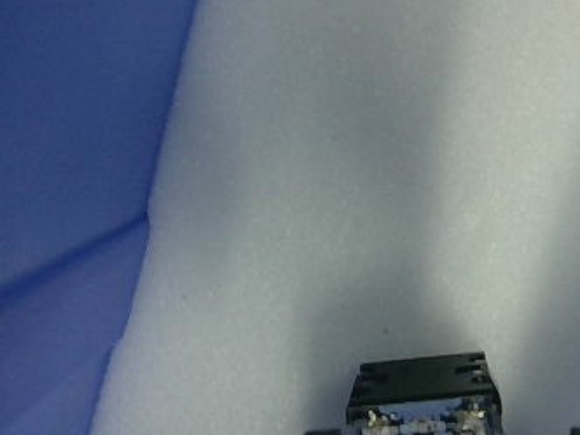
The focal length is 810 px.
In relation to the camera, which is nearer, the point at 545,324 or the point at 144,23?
the point at 144,23

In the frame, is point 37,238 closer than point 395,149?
Yes

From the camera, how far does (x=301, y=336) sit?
21.8cm

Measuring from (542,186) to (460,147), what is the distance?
0.076 feet

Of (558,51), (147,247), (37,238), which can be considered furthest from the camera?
(147,247)

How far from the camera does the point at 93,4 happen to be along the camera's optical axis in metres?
0.15

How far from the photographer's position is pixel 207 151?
8.36 inches

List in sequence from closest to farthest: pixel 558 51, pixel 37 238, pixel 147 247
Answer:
pixel 37 238, pixel 558 51, pixel 147 247

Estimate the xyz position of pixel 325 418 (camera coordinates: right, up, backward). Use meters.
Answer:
(0.010, -0.054, -0.222)

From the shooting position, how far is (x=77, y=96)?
6.28 inches

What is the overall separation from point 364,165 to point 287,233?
2.7 cm

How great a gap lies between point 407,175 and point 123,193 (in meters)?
0.07

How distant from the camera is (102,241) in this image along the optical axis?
19.3 cm

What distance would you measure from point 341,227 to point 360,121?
0.03 meters

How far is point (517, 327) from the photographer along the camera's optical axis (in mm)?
208

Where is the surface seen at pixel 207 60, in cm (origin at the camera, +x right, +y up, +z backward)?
(-2.1, 4.0, -20.8)

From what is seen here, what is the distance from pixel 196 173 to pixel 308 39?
0.148ft

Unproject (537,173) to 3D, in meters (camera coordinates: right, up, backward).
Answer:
(0.062, 0.011, -0.200)

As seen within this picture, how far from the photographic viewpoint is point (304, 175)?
0.21 metres

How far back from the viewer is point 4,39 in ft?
0.42

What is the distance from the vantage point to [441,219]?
8.12 inches

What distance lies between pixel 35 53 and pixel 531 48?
116mm

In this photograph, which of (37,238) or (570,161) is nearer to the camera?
(37,238)
